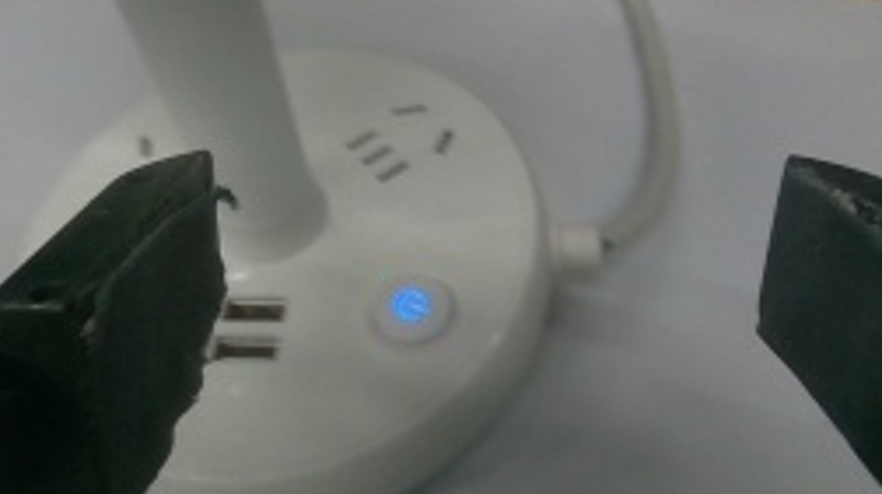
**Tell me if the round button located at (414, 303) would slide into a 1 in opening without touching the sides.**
yes

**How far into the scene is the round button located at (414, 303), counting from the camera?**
150 mm

